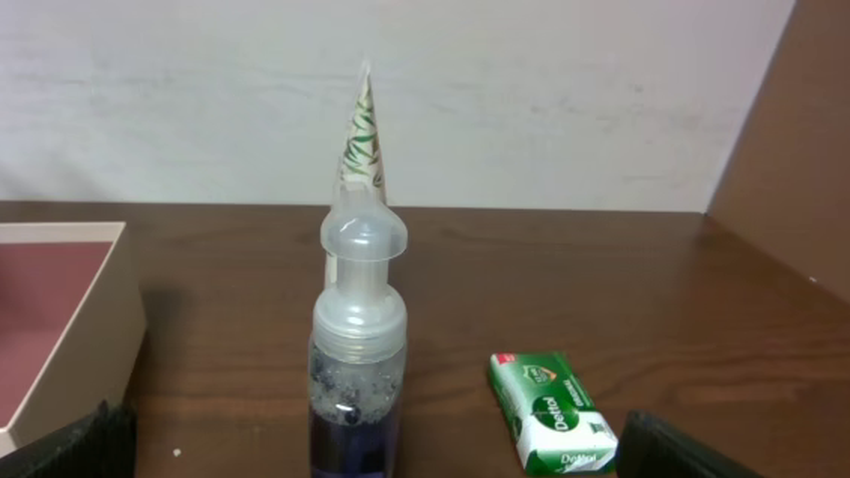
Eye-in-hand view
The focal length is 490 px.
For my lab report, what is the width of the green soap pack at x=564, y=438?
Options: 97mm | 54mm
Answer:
54mm
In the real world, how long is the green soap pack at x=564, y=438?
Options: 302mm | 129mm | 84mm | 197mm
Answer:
84mm
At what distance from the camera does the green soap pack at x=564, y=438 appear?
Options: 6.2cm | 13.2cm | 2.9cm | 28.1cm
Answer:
28.1cm
